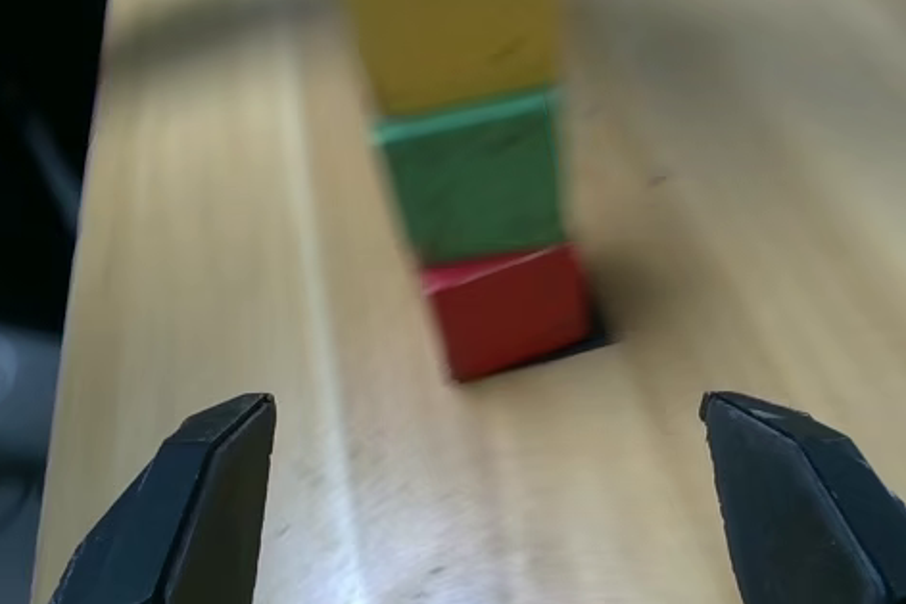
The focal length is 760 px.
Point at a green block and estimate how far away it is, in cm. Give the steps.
Pixel: (473, 169)
Edges: (395, 196), (555, 166)
Size in the image = sqrt((555 - 395)^2 + (196 - 166)^2) = 163 px
Real size: about 3.5 cm
Depth = focal length * real size / size in the image = 760 * 3.5 / 163 = 16.3 cm
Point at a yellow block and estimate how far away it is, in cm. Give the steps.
Pixel: (452, 8)
Edges: (354, 23), (555, 23)
Size in the image = 555 - 354 = 201 px
Real size: about 3.9 cm
Depth = focal length * real size / size in the image = 760 * 3.9 / 201 = 14.7 cm
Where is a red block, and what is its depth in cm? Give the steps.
Pixel: (507, 309)
Edges: (440, 326), (584, 285)
Size in the image = sqrt((584 - 440)^2 + (326 - 285)^2) = 150 px
Real size: about 3.8 cm
Depth = focal length * real size / size in the image = 760 * 3.8 / 150 = 19.3 cm
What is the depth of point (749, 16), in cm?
27.9
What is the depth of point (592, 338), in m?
0.211
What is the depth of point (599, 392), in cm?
20.1
